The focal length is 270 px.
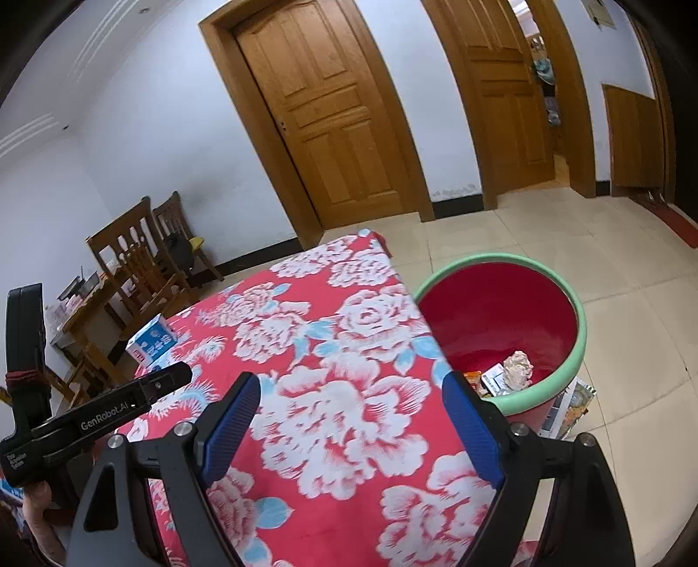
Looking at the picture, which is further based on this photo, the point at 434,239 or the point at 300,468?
the point at 434,239

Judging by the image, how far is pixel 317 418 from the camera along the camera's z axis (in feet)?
0.77

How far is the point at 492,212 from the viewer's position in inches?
58.90

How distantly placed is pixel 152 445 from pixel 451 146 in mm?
1740

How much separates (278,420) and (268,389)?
0.156 ft

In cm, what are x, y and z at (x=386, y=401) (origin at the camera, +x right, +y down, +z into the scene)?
(3.2, 8.6, 22.3)

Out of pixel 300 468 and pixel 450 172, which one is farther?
pixel 450 172

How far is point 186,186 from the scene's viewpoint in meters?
1.72

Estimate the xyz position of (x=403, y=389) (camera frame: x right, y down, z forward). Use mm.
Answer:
(47, 77, 226)

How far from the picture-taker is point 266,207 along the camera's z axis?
180.7 cm

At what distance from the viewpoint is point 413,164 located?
145.1cm

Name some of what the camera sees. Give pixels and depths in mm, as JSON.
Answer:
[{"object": "crumpled paper ball", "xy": [518, 365], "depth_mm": 397}]

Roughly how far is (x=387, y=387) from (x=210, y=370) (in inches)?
10.57

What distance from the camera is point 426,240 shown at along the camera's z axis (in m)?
1.50

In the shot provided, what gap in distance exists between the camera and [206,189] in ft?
5.70

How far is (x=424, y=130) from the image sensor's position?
50.89 inches

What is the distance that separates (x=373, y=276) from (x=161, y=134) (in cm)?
225.8

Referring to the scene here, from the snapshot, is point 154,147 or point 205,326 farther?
point 154,147
